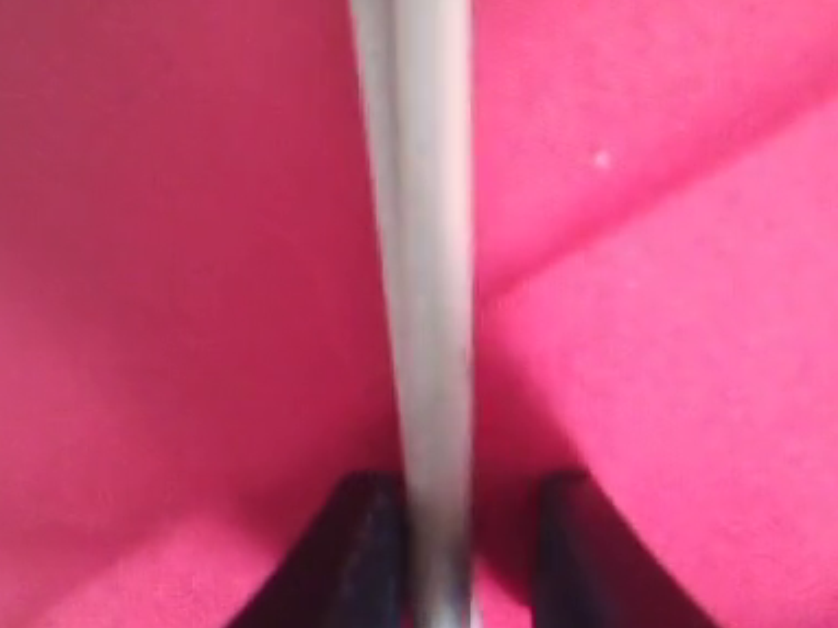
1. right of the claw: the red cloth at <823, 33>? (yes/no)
Yes.
